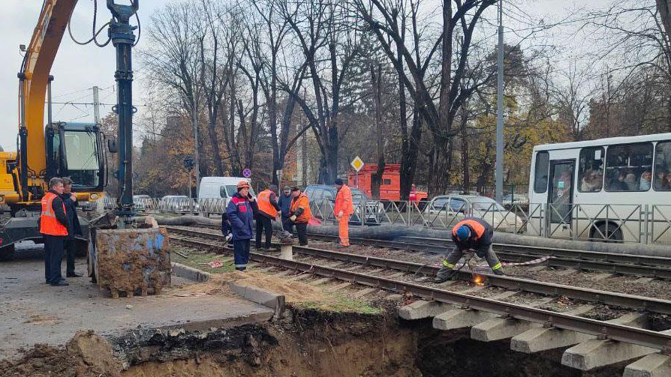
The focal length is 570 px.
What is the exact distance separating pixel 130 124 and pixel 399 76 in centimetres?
1453

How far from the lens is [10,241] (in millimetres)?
10695

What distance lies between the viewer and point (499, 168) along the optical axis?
18.2 meters

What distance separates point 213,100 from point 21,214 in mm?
27853

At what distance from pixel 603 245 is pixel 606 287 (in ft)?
15.9

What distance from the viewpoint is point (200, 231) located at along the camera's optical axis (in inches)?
729

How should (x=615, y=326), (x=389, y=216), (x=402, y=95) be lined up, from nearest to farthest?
(x=615, y=326), (x=389, y=216), (x=402, y=95)

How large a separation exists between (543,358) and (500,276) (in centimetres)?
194

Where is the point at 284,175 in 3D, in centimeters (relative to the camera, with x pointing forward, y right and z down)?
(4810, -435, -112)

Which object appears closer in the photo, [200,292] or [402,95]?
[200,292]

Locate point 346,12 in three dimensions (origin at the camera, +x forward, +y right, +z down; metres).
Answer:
(22.03, 0.39, -6.64)

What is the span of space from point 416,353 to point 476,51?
65.5 feet

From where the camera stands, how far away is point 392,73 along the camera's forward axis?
90.9 feet

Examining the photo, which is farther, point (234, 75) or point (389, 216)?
point (234, 75)

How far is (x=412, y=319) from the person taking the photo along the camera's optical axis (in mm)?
6607

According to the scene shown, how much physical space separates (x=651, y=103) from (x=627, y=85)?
4.07 feet

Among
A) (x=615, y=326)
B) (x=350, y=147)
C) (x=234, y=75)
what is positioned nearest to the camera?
(x=615, y=326)

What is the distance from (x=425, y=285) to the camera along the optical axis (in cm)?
810

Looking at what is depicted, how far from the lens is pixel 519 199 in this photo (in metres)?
29.0

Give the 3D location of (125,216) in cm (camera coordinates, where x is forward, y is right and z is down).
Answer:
(890, -331, 44)

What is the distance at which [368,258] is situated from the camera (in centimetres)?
1018

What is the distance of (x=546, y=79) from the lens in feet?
74.4

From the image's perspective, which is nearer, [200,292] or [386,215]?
[200,292]
